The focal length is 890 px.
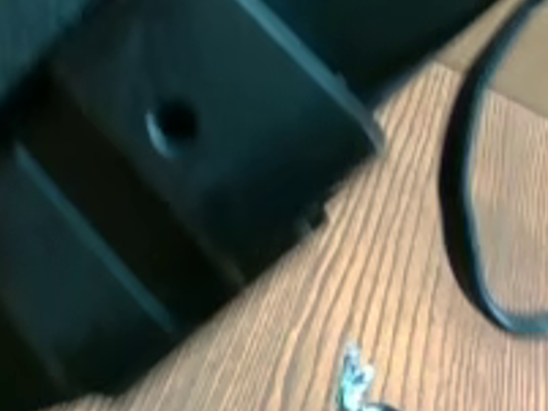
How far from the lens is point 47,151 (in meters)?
0.06

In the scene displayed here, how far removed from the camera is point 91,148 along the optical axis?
0.06 metres

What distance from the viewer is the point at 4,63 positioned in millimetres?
57

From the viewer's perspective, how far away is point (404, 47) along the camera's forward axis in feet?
0.29

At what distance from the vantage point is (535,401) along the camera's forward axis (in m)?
0.58

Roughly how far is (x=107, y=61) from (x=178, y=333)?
0.73 inches

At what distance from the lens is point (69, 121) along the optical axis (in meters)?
0.06

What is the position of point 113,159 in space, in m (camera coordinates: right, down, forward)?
(-0.011, -0.003, 0.058)

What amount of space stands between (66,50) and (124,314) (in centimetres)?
1.8

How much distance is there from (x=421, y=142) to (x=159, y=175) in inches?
27.10

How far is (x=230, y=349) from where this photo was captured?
1.662ft

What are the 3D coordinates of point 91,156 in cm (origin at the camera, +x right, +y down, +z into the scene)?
(-1.2, -0.3, 5.9)

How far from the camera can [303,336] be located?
0.54 metres

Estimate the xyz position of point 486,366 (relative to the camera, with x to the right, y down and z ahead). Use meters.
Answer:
(0.124, 0.096, 0.587)

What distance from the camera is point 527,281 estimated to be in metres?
0.66
